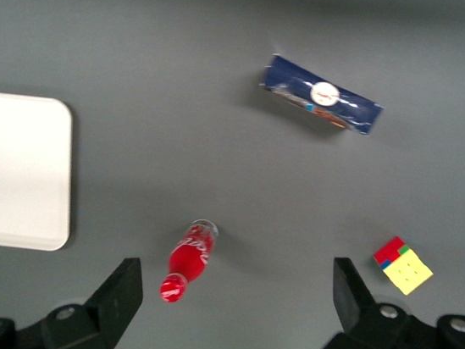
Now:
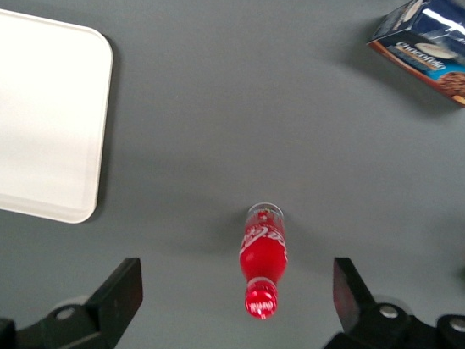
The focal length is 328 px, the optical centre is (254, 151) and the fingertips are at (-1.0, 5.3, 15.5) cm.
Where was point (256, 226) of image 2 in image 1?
[185, 237]
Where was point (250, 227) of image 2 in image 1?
[182, 238]
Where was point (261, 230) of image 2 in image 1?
[186, 240]
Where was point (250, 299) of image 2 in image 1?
[163, 288]
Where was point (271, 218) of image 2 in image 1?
[200, 230]
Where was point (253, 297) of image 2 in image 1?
[165, 287]
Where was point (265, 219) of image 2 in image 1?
[194, 232]
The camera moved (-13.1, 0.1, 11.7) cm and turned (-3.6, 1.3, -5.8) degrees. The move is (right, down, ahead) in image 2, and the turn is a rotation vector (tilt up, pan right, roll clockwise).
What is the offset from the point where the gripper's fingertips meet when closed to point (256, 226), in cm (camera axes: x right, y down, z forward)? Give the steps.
Match in image 1: (185, 237)
Lens distortion: small
With the camera's turn undone = (185, 237) rotated by (3.6, -1.3, 5.8) degrees = (171, 208)
Disparity in x = 171 - 256 = -85 px
Pixels from centre = 171 - 254 = -83 px
Depth = (focal length * move right - pixels from centre * move ahead) / disparity = (328 * (-13.1) - (-83) * 11.7) / (-85) = (-4296.8 - (-971.1)) / (-85) = -3325.7 / (-85) = 39.1 cm
Right of the camera = (x - centre x) * depth / focal length = (256 - 254) * 39.1 / 328 = 0.2 cm
Down from the camera = (y - centre y) * depth / focal length = (226 - 151) * 39.1 / 328 = 8.9 cm
From the fingertips = (right, down, depth) - fingertips = (0.2, 8.9, 39.1) - (-1.0, 5.3, 15.5) = (1.2, 3.6, 23.6) cm
Between the fingers? no
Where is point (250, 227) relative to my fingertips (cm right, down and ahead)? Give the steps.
Match in image 1: (182, 238)
Lens distortion: small
With the camera's turn undone = (182, 238) rotated by (3.6, -1.3, 5.8) degrees = (168, 209)
Disparity in x = 168 - 250 = -82 px
Pixels from centre = 168 - 254 = -86 px
Depth = (focal length * move right - pixels from centre * move ahead) / disparity = (328 * (-13.1) - (-86) * 11.7) / (-82) = (-4296.8 - (-1006.2)) / (-82) = -3290.6 / (-82) = 40.1 cm
Right of the camera = (x - centre x) * depth / focal length = (250 - 254) * 40.1 / 328 = -0.5 cm
Down from the camera = (y - centre y) * depth / focal length = (227 - 151) * 40.1 / 328 = 9.3 cm
From the fingertips = (right, down, depth) - fingertips = (-0.5, 9.3, 40.1) - (-1.0, 5.3, 15.5) = (0.5, 4.0, 24.6) cm
Between the fingers? no
